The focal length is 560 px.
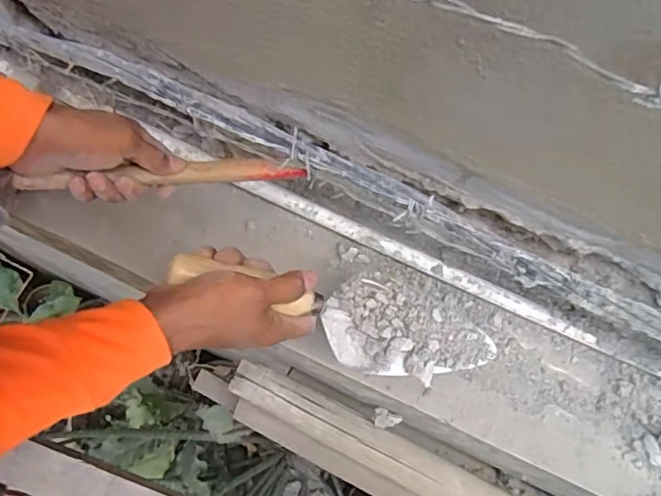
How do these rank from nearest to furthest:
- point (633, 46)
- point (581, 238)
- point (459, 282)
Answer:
point (633, 46) → point (581, 238) → point (459, 282)

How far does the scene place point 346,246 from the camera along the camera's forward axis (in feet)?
2.10

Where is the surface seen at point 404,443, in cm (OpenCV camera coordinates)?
(9.2, 24.5, 71.5)

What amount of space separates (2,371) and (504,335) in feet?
1.63

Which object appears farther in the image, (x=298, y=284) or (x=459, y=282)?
(x=459, y=282)

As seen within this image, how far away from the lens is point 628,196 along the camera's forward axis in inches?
17.91

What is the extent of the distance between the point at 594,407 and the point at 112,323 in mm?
508

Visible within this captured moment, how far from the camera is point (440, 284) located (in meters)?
0.64

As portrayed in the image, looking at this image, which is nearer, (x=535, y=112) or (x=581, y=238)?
(x=535, y=112)

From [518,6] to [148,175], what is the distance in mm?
316

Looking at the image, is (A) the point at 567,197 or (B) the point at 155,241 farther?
(B) the point at 155,241

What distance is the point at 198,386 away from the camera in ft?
2.87

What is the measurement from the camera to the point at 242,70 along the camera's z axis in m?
0.49

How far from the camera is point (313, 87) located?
47.5 centimetres

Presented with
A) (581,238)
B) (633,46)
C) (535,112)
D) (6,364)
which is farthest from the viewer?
(581,238)

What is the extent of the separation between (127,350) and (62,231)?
0.30m

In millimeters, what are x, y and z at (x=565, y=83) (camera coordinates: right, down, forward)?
(144, -102, 360)

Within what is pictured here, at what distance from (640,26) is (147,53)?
409 mm

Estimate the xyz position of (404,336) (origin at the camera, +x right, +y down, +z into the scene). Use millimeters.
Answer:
(67, 81, 520)

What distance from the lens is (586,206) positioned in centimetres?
49.5

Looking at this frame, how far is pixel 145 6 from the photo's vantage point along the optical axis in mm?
452

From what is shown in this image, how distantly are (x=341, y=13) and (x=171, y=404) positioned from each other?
1.50m

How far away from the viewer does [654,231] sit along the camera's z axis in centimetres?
48.6
